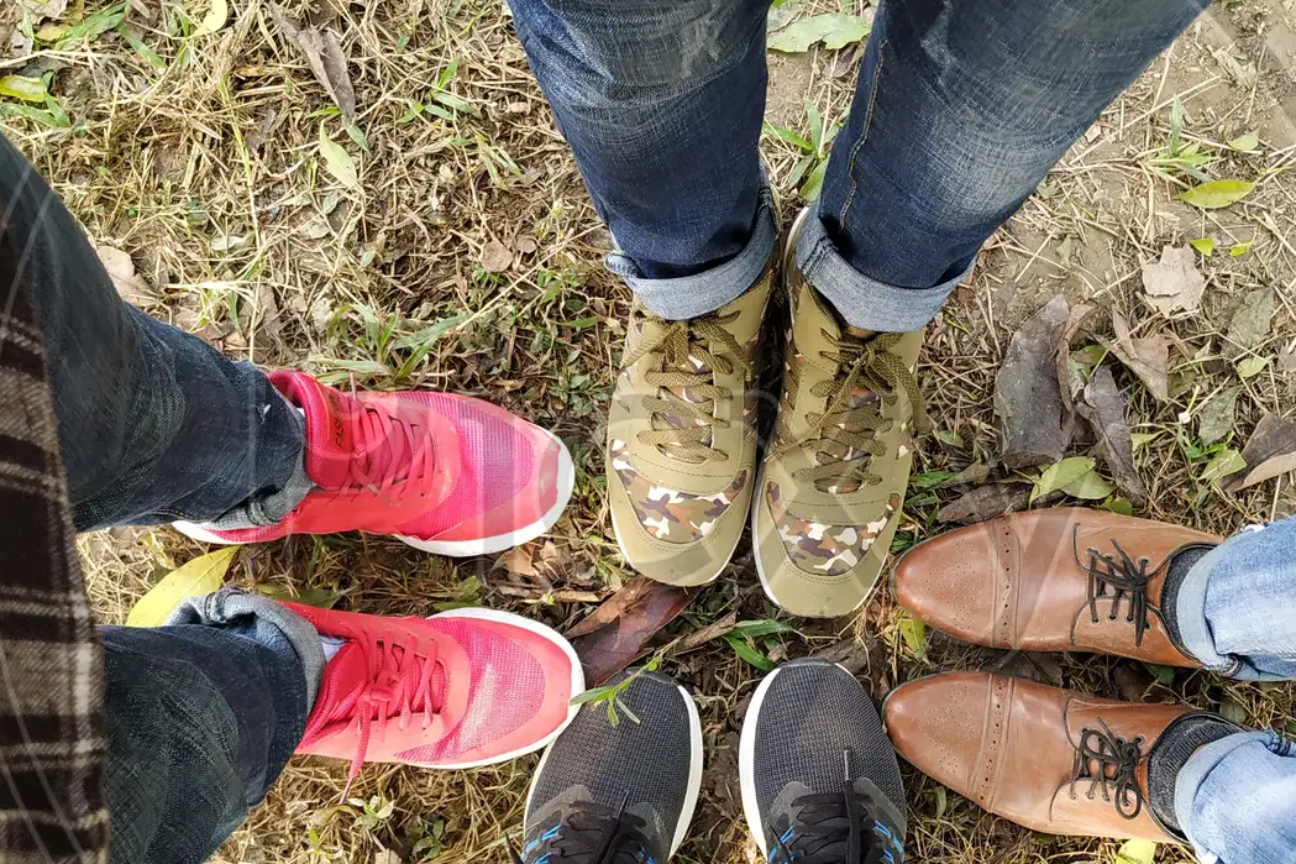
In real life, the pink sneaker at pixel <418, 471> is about 27 centimeters long.
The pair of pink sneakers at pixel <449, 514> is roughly 25 centimeters across.
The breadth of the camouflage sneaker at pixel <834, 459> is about 9 centimeters.
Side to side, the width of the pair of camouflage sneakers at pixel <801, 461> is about 20 centimeters.
